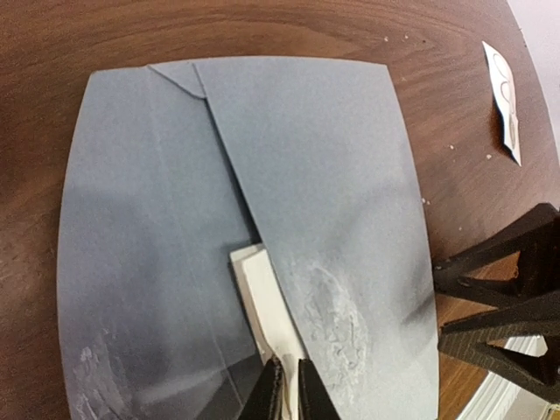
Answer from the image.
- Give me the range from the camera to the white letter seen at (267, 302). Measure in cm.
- I'd estimate 9.4 cm.
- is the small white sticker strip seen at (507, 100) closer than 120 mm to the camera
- no
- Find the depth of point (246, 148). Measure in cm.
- Estimated at 9.4 cm.
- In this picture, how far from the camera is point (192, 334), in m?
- Point (192, 334) sits about 0.084 m away.
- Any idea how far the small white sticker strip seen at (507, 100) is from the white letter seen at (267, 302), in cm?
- Approximately 27.5 cm.
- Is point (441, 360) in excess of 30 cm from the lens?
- no
